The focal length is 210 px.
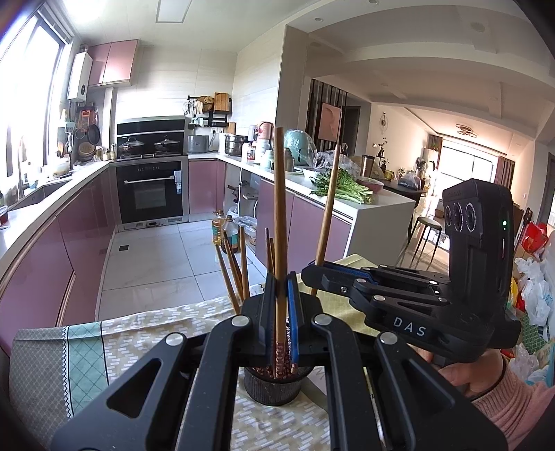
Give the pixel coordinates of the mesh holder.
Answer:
(272, 389)

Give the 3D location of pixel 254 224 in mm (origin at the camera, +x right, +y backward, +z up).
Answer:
(-214, -1800, 2)

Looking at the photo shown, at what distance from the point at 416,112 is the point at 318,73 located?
299.5 cm

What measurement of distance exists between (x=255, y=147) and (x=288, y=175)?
831 mm

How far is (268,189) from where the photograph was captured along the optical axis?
1415 millimetres

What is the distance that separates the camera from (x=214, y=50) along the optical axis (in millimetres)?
2132

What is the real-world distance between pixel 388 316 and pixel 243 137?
7.295ft

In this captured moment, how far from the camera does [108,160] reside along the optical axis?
174.2cm

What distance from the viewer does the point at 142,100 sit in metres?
1.945

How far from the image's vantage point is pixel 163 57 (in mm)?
1815

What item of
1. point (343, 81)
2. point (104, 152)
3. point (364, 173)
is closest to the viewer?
point (364, 173)

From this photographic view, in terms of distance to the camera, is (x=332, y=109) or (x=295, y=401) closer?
(x=295, y=401)

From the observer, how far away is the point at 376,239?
0.966 meters

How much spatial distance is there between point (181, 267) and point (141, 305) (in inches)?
20.60

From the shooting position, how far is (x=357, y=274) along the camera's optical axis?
15.2 centimetres

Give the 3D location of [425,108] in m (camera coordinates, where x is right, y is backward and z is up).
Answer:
(2.984, -3.157, 2.380)

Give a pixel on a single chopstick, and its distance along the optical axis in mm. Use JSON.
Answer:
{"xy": [280, 222], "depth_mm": 118}

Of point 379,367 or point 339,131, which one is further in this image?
point 339,131

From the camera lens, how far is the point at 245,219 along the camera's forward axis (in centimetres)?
186.3
